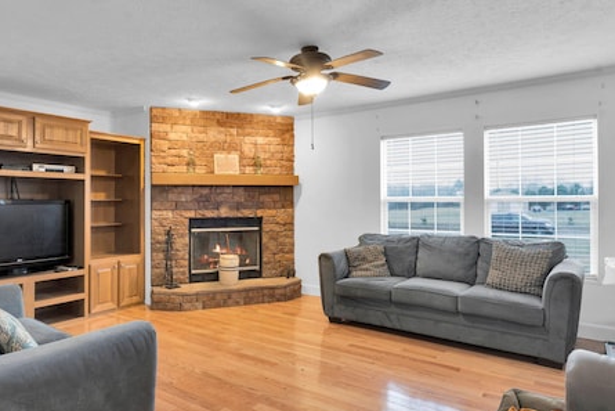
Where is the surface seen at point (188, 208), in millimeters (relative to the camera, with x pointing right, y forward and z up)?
(-1537, 5495, -35)

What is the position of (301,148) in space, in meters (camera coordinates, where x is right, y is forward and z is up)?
(-0.10, 6.12, 0.79)

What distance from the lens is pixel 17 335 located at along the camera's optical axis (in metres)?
1.75

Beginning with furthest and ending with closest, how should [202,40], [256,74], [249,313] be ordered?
[249,313] → [256,74] → [202,40]

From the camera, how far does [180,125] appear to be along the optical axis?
17.6 ft

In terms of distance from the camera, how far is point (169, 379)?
10.1ft

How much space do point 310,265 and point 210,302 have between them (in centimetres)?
153

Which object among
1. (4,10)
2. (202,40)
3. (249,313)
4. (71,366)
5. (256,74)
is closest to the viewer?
(71,366)

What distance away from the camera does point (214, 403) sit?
277 cm

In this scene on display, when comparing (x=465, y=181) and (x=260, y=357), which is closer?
(x=260, y=357)

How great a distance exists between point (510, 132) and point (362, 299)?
2338 mm

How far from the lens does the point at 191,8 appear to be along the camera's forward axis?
259cm

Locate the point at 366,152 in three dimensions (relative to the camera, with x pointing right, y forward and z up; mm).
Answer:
(728, 5683, 669)

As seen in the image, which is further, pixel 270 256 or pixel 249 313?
pixel 270 256

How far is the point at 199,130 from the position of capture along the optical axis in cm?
548

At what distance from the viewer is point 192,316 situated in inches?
190

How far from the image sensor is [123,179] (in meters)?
5.50

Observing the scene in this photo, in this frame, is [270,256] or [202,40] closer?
[202,40]

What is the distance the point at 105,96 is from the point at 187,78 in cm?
129

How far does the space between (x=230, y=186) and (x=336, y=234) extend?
1.55 metres

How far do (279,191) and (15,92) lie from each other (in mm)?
3397

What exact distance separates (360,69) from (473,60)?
935mm

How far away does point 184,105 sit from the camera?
5209 millimetres
